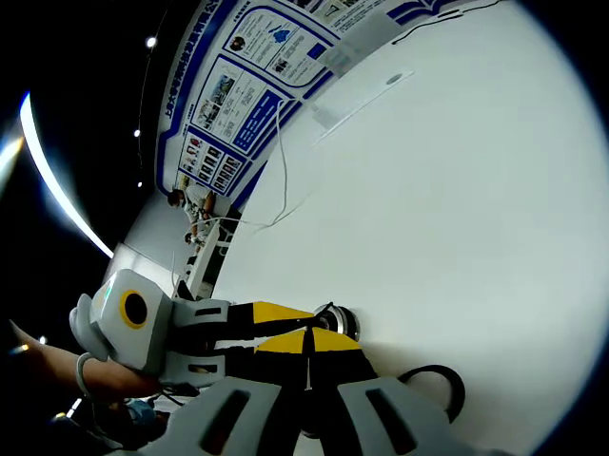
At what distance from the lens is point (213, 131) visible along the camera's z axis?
2.286 m

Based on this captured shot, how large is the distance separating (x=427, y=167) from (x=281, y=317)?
17.6 cm

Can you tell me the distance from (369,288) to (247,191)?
3.417 metres

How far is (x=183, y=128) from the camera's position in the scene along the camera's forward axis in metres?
2.243

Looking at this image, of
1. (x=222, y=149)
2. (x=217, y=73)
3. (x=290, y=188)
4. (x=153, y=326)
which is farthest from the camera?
(x=222, y=149)

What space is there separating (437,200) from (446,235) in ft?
0.103

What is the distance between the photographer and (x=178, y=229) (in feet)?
12.294

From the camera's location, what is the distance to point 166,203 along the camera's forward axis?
3712 millimetres

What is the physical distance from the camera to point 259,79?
5.318ft

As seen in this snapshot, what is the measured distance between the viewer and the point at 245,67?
1.493m

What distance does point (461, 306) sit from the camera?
0.276 ft

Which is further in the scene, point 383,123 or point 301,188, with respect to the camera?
point 301,188

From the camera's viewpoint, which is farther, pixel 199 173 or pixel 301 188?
pixel 199 173

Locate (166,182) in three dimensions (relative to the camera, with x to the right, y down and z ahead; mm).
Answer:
(-2941, -1093, 3349)

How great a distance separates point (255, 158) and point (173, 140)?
1478 mm

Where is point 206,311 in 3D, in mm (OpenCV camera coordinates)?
(-88, 66, 150)

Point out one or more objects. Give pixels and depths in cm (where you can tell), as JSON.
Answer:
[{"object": "small metal wheel", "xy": [338, 322], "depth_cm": 13.1}, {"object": "loose black rubber ring", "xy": [435, 385]}]

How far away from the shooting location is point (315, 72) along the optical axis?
1.533 metres
